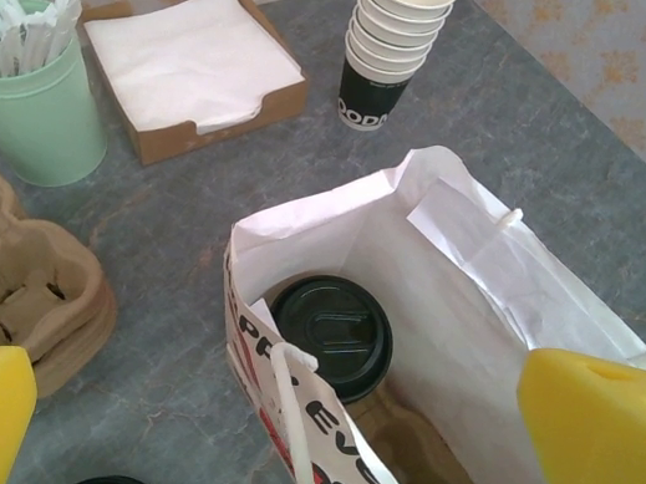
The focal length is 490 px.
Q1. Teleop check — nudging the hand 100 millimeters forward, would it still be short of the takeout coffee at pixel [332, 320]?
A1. yes

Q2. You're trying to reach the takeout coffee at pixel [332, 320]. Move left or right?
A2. right

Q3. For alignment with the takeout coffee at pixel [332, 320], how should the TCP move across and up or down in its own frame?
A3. 39 millimeters right and 152 millimeters down

